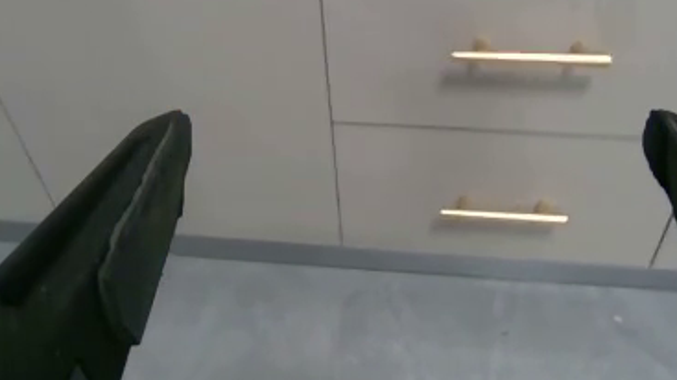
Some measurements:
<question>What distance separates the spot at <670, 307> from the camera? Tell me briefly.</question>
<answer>About 832 mm.</answer>
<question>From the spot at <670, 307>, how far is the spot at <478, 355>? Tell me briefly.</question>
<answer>Best guess: 287 mm.</answer>
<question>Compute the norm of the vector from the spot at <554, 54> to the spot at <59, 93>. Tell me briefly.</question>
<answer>Straight line: 575 mm.</answer>
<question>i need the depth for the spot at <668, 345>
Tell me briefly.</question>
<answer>794 mm.</answer>
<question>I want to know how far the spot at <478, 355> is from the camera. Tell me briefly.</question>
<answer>Roughly 802 mm.</answer>
